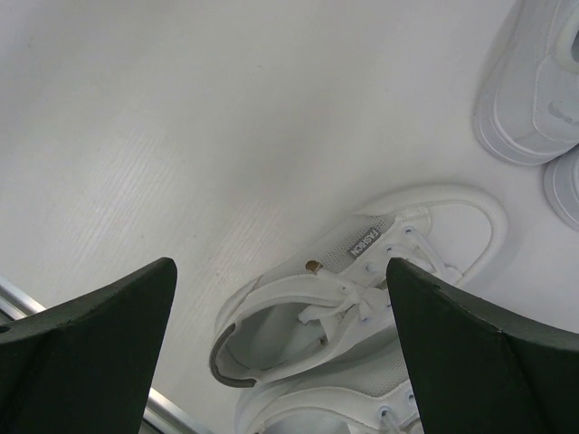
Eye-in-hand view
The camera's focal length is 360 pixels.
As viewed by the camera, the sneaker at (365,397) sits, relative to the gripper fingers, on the right.
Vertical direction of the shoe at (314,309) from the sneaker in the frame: up
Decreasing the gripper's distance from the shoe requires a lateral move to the right.
